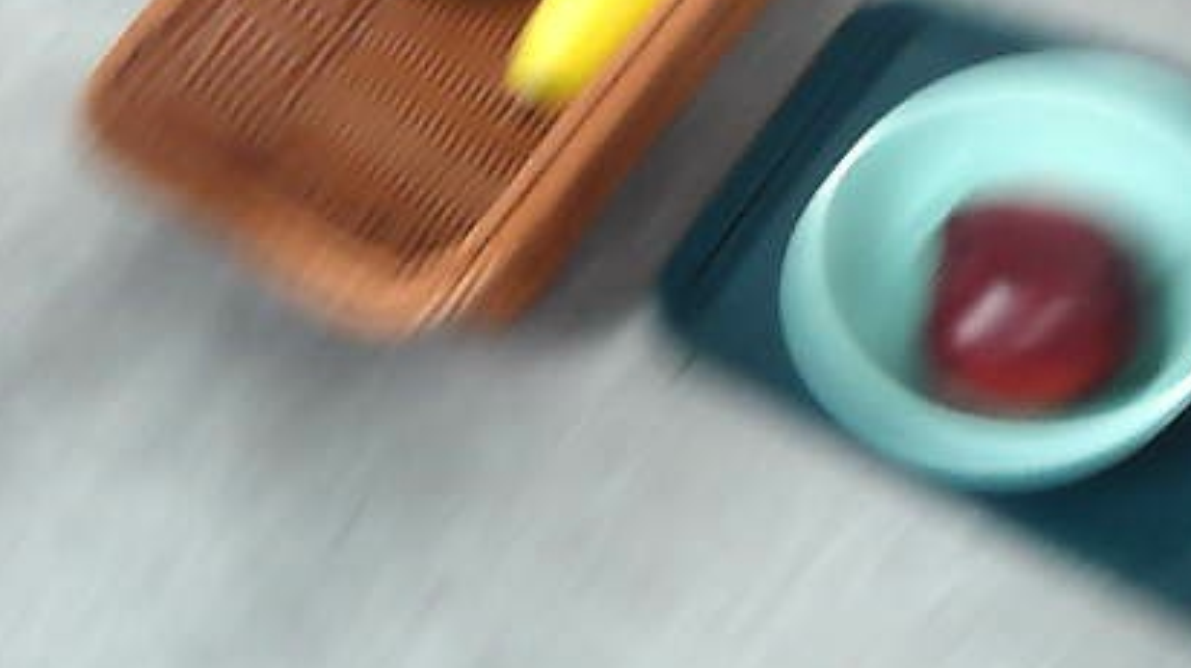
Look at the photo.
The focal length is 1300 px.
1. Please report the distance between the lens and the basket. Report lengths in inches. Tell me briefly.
About 19.6 in from the camera.
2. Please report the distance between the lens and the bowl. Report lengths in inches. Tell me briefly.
About 14.5 in from the camera.
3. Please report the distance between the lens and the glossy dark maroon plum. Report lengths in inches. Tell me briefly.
About 13.5 in from the camera.
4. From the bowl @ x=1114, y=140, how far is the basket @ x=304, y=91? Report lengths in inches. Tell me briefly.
Around 12.0 in, point to point.
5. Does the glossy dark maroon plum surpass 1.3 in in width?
yes
